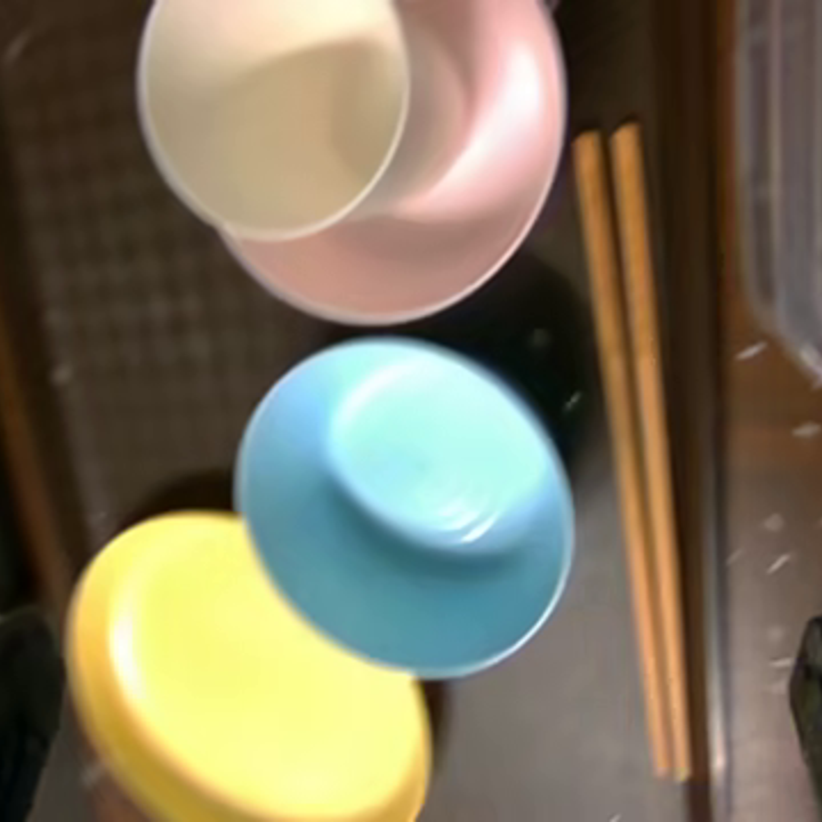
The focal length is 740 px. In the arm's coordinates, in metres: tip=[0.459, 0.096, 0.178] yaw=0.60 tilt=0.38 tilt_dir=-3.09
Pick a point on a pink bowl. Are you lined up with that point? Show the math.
Pink bowl: at (391, 266)
Where the gripper would land: (586, 394)
Offset right in the picture ≈ -0.068 m
Offset up in the picture ≈ 0.044 m
Picture right, in the arm's axes = (cos(yaw), sin(yaw)) = (cos(0.60), sin(0.60)) = (0.825, 0.565)
Picture up, in the arm's axes = (-sin(yaw), cos(yaw)) = (-0.565, 0.825)
Move = offset right · picture right + offset up · picture up = -0.068 · (0.825, 0.565) + 0.044 · (-0.565, 0.825) = (-0.081, -0.002) m
New position = tip + move = (0.459, 0.096) + (-0.081, -0.002) = (0.378, 0.094) m
Distance to move = √((-0.081)² + (-0.002)²) = 0.081 m
Lined up (within 0.02 m)? 0.081 ≥ 0.02, so no
